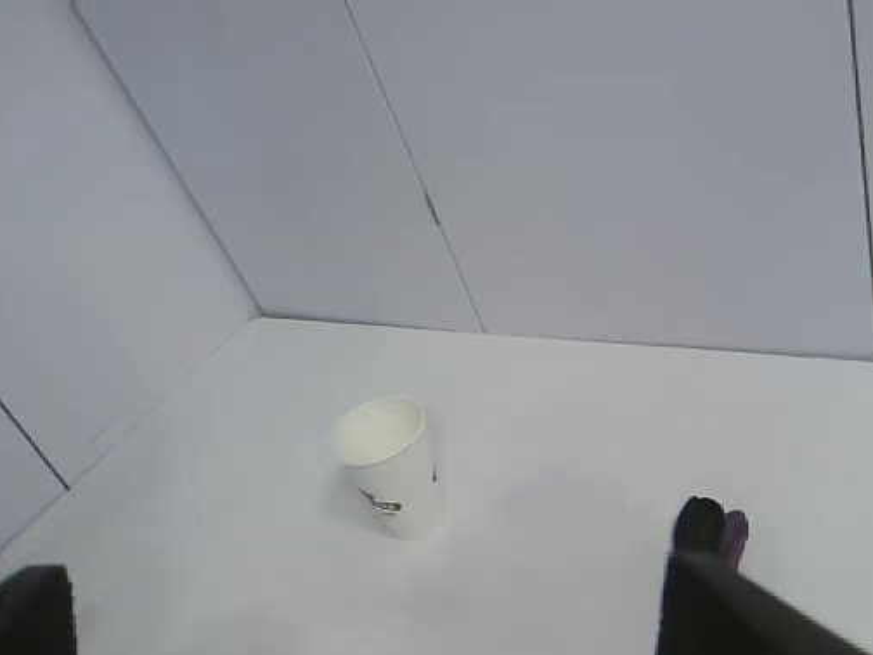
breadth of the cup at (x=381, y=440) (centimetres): 6.9
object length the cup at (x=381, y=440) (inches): 4.7
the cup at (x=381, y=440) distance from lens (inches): 29.9
